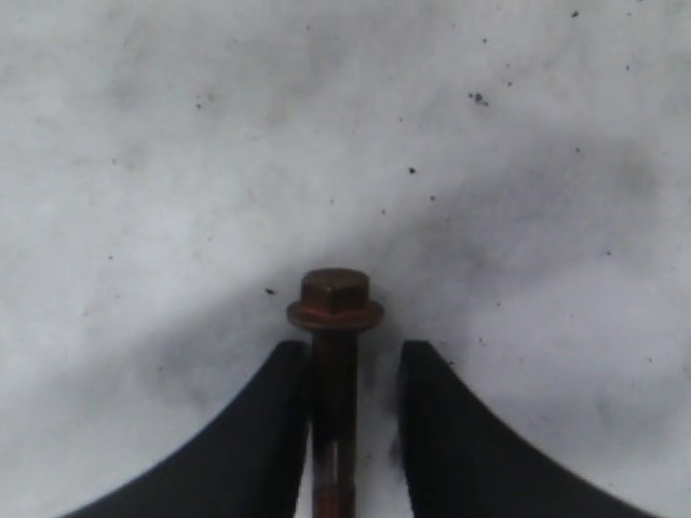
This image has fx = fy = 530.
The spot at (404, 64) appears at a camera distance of 11.1 centimetres.
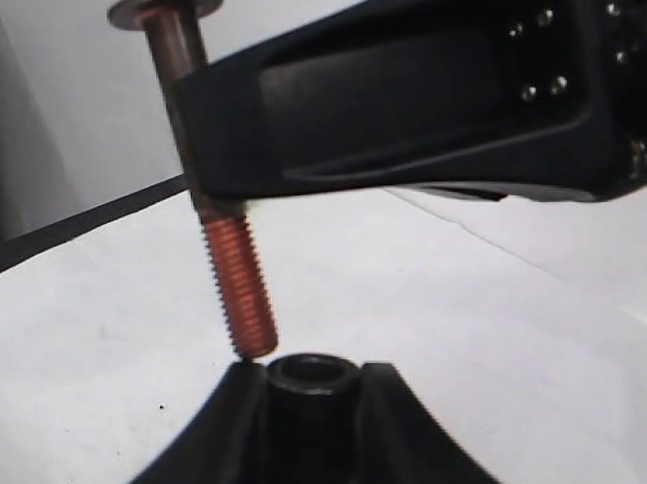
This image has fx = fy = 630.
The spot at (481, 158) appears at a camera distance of 11.3 centimetres.
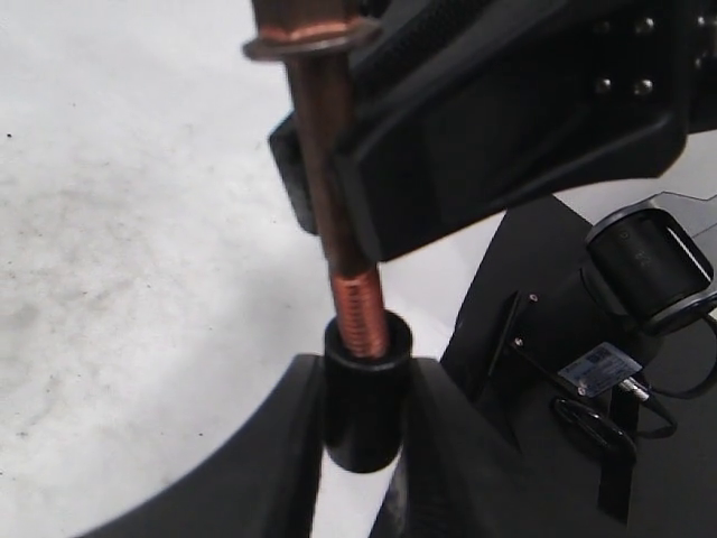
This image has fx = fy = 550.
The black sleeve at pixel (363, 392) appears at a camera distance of 10.3 centimetres.
